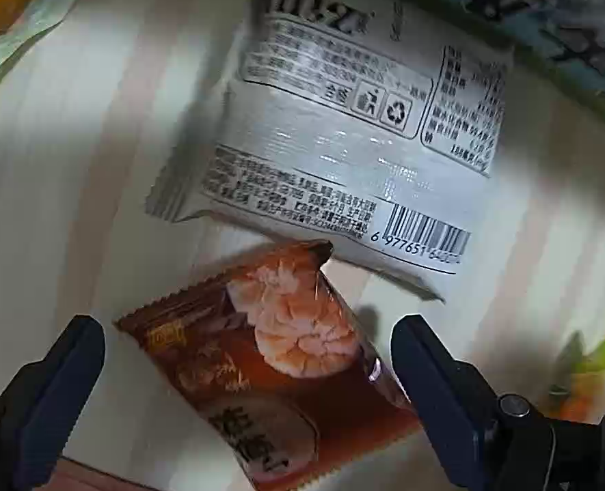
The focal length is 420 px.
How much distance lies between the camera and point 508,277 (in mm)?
152

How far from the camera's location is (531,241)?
0.497ft

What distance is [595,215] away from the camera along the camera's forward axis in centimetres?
15.7

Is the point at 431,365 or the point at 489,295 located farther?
the point at 489,295

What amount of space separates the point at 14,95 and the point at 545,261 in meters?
0.21

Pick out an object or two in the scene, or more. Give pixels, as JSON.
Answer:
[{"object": "brown shrimp snack packet", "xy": [277, 369]}, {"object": "white packet", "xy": [353, 130]}]

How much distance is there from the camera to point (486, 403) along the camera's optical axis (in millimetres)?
81

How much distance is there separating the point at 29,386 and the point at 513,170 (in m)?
0.17

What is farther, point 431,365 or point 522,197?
point 522,197

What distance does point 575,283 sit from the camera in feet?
0.53

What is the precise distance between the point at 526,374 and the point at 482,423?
0.366 feet

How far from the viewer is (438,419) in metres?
0.09

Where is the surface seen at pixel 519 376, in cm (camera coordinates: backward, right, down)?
(-16.3, 9.7, 5.9)

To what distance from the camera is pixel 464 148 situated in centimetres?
12.8

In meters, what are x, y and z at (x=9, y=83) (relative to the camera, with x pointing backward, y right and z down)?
(-0.111, -0.099, -0.054)

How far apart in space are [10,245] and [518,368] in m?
0.21

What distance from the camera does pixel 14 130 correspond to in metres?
0.11
